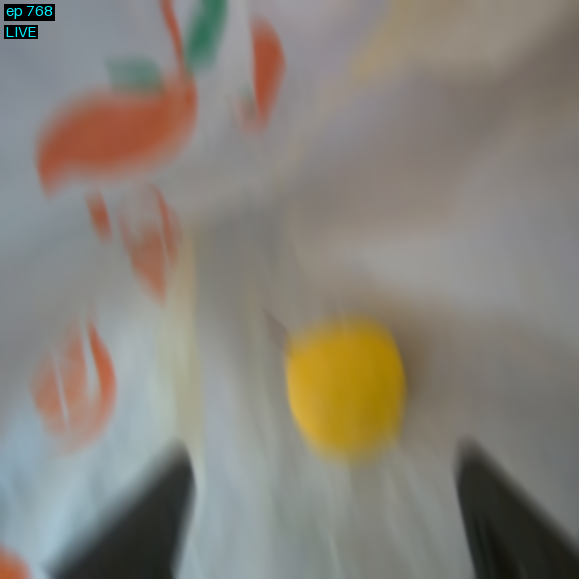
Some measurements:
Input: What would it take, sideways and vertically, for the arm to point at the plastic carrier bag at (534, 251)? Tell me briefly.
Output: Shift it 4 inches to the right and 1 inch up.
